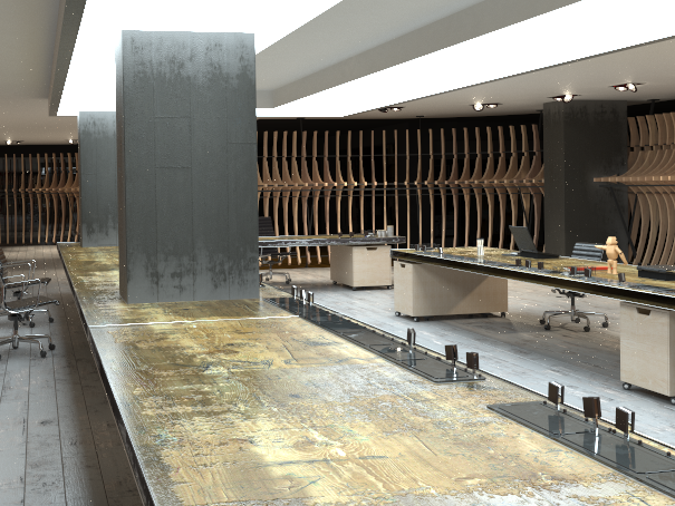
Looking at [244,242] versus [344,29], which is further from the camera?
[344,29]

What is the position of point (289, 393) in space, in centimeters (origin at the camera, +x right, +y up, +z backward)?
(-18, -51, -361)

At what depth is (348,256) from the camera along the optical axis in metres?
14.2

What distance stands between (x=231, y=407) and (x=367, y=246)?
35.3 ft

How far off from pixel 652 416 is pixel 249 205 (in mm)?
2919

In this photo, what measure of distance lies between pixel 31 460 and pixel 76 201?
859 inches

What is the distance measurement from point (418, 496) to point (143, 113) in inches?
176

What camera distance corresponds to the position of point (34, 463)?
5.39 meters

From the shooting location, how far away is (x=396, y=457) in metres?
2.77

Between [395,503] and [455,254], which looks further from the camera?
[455,254]

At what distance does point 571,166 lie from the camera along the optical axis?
15.6 meters

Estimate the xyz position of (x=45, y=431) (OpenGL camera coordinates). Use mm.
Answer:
(-1810, -1108, -6085)

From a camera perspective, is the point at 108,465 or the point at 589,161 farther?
the point at 589,161

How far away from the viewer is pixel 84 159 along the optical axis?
12.8m

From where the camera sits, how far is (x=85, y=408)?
673 cm

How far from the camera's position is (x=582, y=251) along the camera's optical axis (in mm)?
10476

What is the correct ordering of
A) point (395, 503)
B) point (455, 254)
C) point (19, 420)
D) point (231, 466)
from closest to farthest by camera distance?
point (395, 503)
point (231, 466)
point (19, 420)
point (455, 254)

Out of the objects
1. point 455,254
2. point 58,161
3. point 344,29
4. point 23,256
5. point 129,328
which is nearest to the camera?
point 129,328

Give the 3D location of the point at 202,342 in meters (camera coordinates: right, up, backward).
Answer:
(-0.66, -0.44, -4.80)

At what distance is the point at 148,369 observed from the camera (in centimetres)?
410

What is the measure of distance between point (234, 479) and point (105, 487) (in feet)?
8.62

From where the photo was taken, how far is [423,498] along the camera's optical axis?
7.90 ft

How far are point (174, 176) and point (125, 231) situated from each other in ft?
1.58
